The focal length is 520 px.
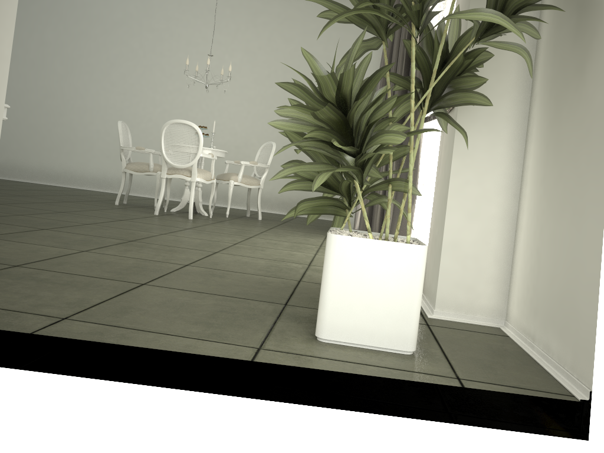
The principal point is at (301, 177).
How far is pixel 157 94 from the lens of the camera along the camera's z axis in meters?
9.06

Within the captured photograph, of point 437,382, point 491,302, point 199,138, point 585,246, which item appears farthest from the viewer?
point 199,138

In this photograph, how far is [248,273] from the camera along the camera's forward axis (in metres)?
2.77

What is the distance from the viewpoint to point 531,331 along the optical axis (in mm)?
1931

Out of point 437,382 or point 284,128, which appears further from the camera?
point 284,128

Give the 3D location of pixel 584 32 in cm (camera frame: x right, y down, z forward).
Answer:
(96, -49, 177)

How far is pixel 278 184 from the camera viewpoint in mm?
8810

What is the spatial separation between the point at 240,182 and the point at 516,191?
4.70m

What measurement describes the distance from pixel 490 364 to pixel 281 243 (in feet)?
9.22

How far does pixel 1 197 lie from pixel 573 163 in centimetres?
559

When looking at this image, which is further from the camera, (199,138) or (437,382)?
(199,138)

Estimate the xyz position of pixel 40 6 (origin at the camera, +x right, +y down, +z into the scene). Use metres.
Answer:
(-4.68, -3.06, 9.32)

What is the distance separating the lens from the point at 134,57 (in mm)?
9123

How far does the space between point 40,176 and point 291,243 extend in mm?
6614

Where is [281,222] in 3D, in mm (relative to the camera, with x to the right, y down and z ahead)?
(-271, 596, 6930)

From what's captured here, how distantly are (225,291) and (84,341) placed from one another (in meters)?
0.67

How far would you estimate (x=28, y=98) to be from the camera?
30.5 ft

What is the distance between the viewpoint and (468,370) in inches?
62.2

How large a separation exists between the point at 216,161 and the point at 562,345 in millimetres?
7665

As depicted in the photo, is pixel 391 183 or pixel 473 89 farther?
pixel 473 89

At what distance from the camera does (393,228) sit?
2.66 meters

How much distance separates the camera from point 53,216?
14.3 ft

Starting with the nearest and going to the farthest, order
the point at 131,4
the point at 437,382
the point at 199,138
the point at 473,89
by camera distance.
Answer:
the point at 437,382 < the point at 473,89 < the point at 199,138 < the point at 131,4
